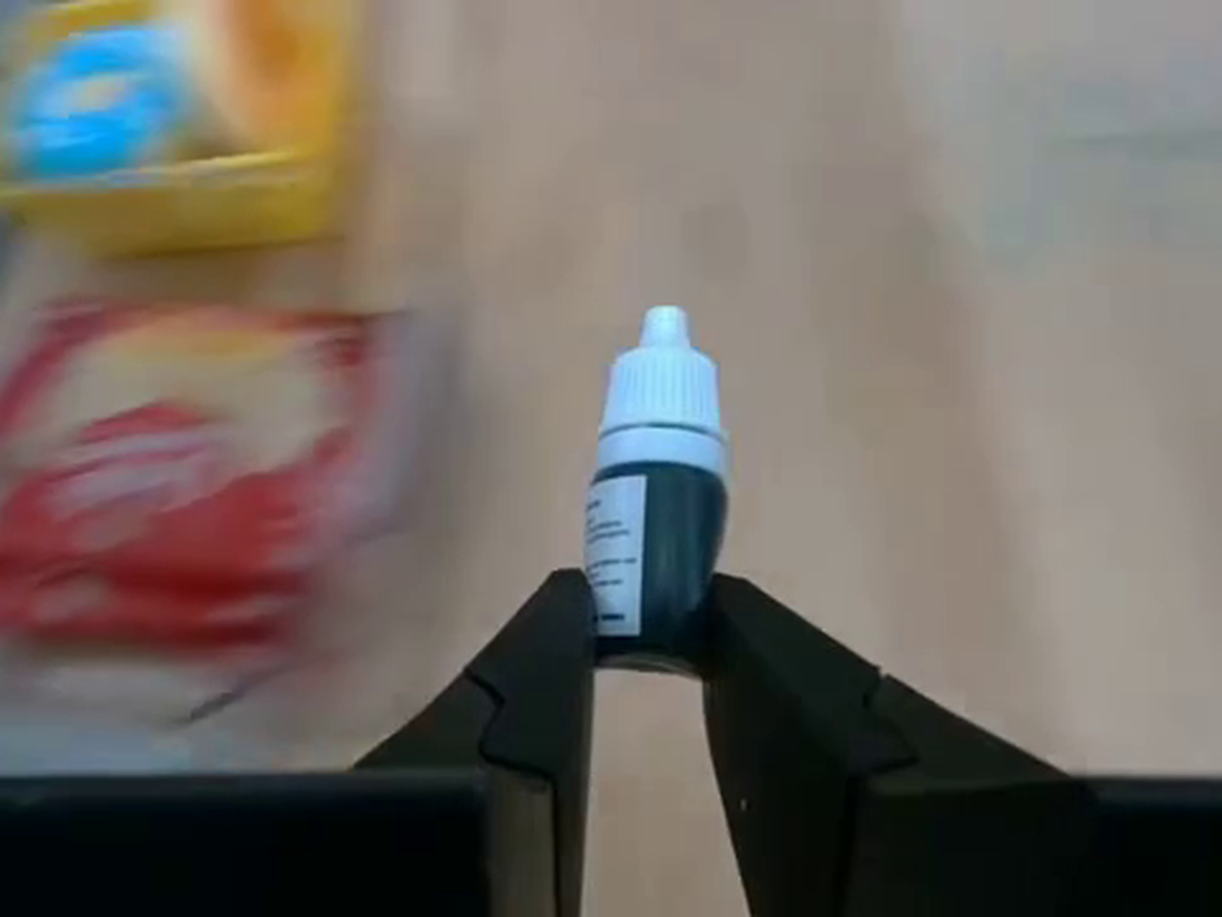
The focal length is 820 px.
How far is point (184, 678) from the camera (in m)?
0.270
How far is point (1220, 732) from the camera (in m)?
0.220
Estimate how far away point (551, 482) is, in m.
0.285
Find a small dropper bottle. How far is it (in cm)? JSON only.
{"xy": [653, 510], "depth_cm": 9.9}
